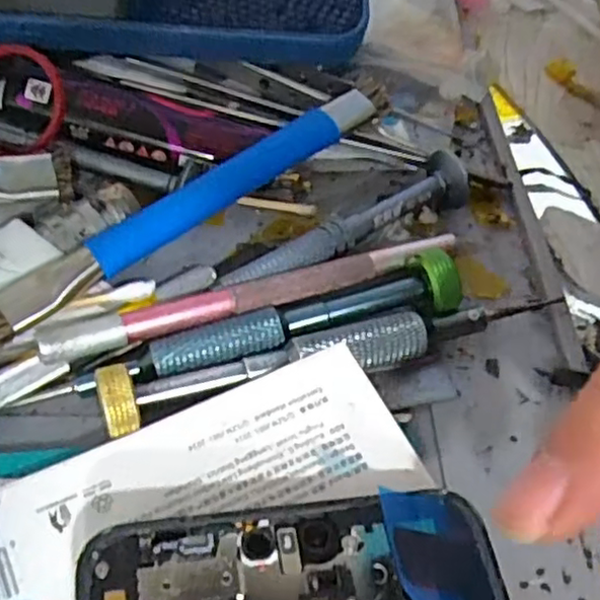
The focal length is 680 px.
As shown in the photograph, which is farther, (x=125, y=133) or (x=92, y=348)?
(x=125, y=133)

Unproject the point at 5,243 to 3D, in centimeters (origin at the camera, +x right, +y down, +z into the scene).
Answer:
(-7.7, -1.5, 17.4)

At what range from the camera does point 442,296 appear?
7.16 inches

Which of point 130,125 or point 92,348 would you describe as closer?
point 92,348

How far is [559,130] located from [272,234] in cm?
12.1

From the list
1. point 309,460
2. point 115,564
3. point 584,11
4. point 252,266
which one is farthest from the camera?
point 584,11

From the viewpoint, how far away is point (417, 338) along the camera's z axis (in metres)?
0.173

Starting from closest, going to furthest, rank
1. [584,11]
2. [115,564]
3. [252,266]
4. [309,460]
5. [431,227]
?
[115,564] → [309,460] → [252,266] → [431,227] → [584,11]

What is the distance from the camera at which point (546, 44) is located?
0.292 metres

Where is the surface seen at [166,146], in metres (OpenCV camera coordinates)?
(-0.040, -0.045, 0.204)

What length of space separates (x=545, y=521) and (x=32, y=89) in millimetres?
172

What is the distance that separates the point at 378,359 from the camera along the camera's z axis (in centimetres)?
17.2

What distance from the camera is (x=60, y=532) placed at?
13.3cm

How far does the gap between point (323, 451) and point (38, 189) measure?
103mm

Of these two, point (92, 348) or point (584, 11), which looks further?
point (584, 11)

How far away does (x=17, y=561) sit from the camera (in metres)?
0.128

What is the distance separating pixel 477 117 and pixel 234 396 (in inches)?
5.76

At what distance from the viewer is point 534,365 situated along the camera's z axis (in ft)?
0.599

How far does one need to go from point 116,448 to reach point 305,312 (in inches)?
2.36

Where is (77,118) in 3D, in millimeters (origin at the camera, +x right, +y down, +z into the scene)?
(-64, -52, 198)

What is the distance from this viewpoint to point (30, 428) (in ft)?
0.522

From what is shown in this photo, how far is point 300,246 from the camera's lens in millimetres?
191

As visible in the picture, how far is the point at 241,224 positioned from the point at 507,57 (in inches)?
5.64
